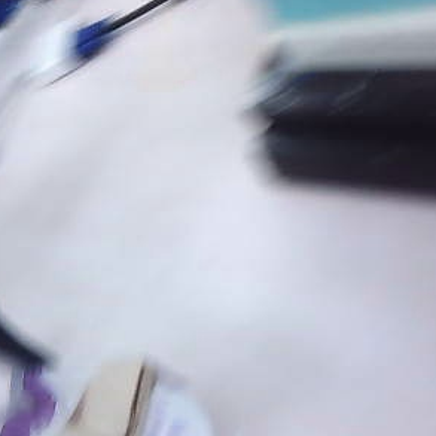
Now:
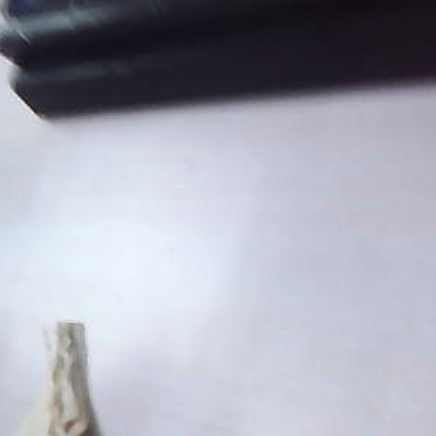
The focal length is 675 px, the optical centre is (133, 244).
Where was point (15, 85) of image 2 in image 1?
[261, 147]
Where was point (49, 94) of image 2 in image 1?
[297, 161]
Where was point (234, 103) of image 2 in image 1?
out of view
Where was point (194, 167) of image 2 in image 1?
out of view
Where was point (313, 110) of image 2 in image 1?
out of view
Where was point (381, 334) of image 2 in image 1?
out of view
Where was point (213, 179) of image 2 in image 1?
out of view
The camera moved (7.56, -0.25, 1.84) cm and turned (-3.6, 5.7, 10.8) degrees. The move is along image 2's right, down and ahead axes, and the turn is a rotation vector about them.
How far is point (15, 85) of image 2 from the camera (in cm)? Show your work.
In image 1: (261, 147)
Lens distortion: small
Corrected for the turn = (261, 147) rotated by (3.6, -5.7, -10.8) degrees = (170, 89)
Parallax in x = 170 - 15 = 155 px
Pixels from centre = 170 - 133 = 37 px
Depth = (focal length * move right - pixels from centre * move ahead) / parallax = (675 * 7.56 - 37 * 1.84) / 155 = (5103 - 68.08) / 155 = 5034.92 / 155 = 32.5 cm
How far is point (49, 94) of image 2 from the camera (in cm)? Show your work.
In image 1: (297, 161)
Lens distortion: small
Corrected for the turn = (297, 161) rotated by (3.6, -5.7, -10.8) degrees = (207, 97)
Parallax in x = 207 - 49 = 158 px
Pixels from centre = 207 - 133 = 74 px
Depth = (focal length * move right - pixels from centre * move ahead) / parallax = (675 * 7.56 - 74 * 1.84) / 158 = (5103 - 136.16) / 158 = 4966.84 / 158 = 31.4 cm
